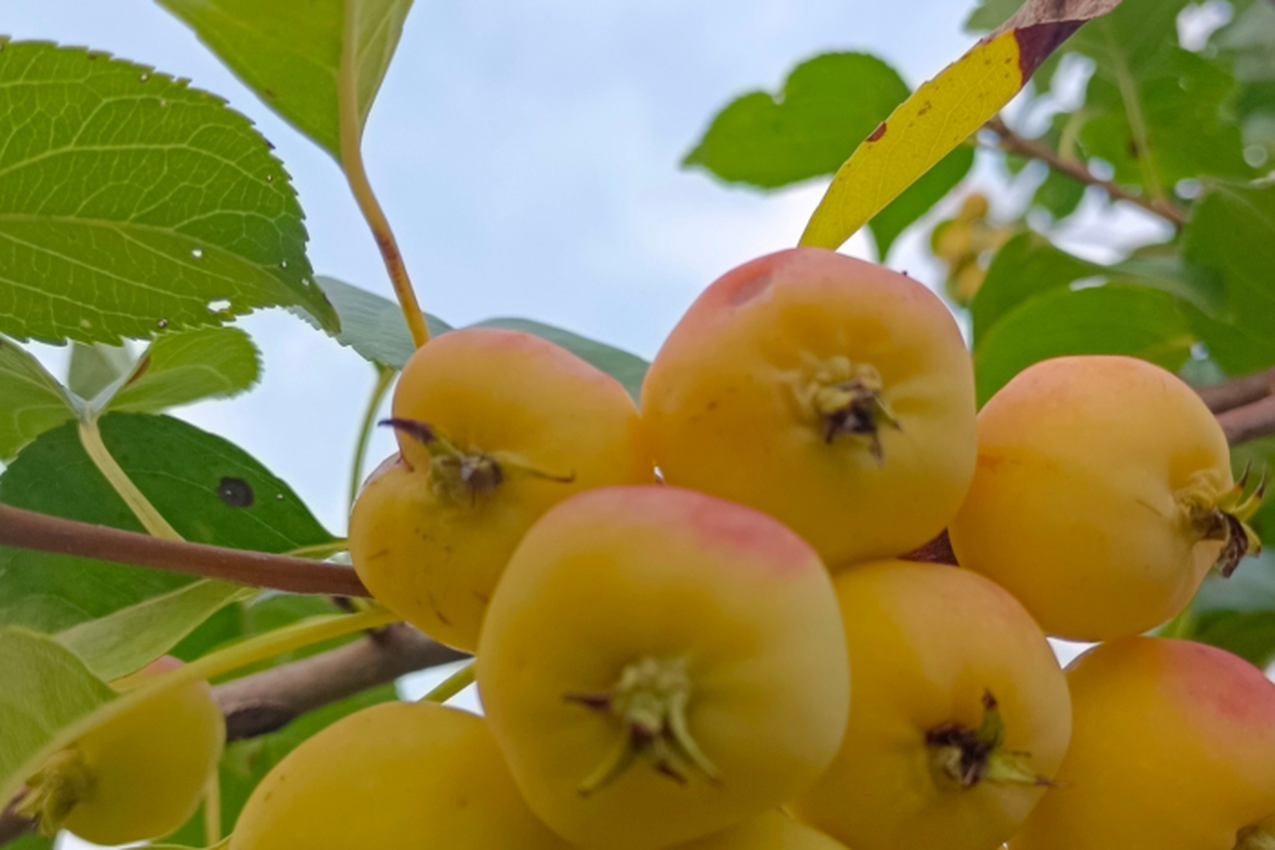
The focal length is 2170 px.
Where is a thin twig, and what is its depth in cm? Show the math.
Pixel: (1081, 173)
Edge pixels: (985, 126), (1186, 222)
Size in pixels = sqrt((1186 - 985)^2 + (222 - 126)^2) = 223 px
Real size ≈ 4.2 cm
Distance = focal length * real size / size in pixels = 2170 * 4.2 / 223 = 40.9 cm
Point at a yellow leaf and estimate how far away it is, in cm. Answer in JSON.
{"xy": [972, 91], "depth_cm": 18.0}
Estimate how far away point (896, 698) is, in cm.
15.6
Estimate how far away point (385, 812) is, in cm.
15.3
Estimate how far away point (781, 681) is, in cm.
14.2
